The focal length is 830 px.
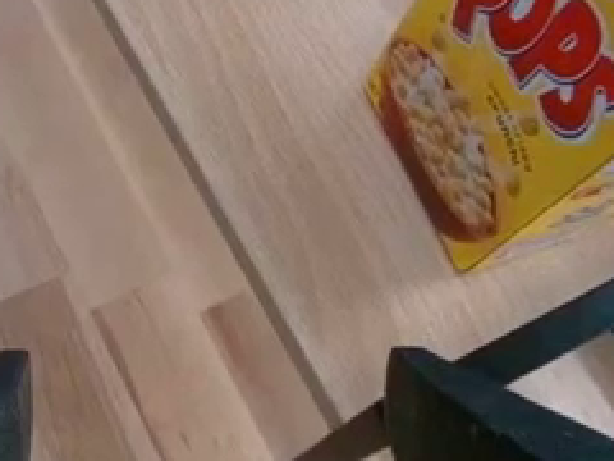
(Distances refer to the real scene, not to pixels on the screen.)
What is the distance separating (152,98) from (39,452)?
175 millimetres

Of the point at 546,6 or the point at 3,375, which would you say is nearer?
the point at 3,375

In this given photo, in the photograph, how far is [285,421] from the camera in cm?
38.6

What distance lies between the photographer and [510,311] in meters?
0.27

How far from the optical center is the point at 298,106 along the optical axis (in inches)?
10.95

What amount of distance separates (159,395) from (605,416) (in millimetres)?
214

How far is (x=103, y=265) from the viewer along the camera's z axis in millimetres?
392

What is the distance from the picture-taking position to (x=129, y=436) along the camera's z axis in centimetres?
36.3

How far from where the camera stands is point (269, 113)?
27.4 cm

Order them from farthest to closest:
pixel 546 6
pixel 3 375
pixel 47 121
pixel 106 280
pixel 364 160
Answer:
pixel 47 121 > pixel 106 280 > pixel 364 160 > pixel 546 6 > pixel 3 375

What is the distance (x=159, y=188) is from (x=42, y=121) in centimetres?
7.1

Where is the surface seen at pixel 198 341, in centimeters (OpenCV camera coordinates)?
(-5.3, 5.3, 39.0)

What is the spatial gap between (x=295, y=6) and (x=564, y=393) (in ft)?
0.79

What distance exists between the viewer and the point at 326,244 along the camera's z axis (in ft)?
0.85

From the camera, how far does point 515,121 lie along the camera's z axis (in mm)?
226

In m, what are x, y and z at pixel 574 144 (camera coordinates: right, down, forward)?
(0.061, -0.020, 0.211)

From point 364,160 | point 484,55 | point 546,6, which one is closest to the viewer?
point 546,6

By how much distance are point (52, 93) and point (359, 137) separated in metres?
0.21

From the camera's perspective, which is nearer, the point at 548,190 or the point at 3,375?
the point at 3,375

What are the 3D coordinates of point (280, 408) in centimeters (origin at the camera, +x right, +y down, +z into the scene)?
(-1.4, 8.2, 38.7)

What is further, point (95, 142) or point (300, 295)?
point (95, 142)

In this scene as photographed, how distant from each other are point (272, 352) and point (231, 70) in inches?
6.45

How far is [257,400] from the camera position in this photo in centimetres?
38.6
